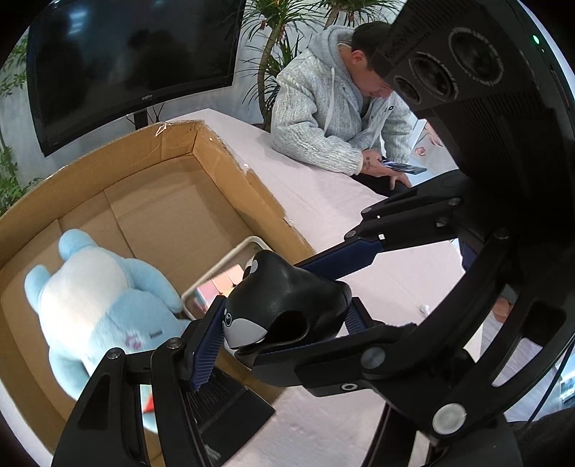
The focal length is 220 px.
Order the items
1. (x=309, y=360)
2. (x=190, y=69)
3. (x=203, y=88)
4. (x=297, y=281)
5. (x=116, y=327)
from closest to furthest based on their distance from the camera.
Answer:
(x=309, y=360)
(x=297, y=281)
(x=116, y=327)
(x=190, y=69)
(x=203, y=88)

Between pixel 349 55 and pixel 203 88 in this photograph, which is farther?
pixel 203 88

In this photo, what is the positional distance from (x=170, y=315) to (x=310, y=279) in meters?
0.16

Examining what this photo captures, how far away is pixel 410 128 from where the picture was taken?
0.74 metres

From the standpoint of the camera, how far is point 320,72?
489 mm

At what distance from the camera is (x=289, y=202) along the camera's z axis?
0.47 m

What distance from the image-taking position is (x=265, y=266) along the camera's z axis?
3.74 inches

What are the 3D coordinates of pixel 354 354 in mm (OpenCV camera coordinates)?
(20, 34, 56)

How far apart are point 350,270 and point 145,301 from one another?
17.3 cm

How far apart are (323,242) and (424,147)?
1556 mm

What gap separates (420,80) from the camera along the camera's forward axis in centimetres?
6.0

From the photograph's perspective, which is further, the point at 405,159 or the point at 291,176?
the point at 405,159

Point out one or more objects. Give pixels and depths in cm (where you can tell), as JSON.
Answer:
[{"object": "black flat box", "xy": [222, 402], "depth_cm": 13.6}, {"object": "glossy black orca toy", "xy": [287, 287], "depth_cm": 8.8}, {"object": "pale table", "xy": [323, 190], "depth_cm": 52.4}, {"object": "dark monitor", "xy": [126, 53]}, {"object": "grey hoodie", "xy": [323, 118], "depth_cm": 59.5}]

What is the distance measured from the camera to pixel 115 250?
22.1 centimetres

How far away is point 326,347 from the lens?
60mm

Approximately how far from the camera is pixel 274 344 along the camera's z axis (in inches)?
3.09

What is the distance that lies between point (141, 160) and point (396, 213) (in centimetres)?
33.0

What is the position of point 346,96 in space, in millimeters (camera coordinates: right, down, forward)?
(179, -424, 543)
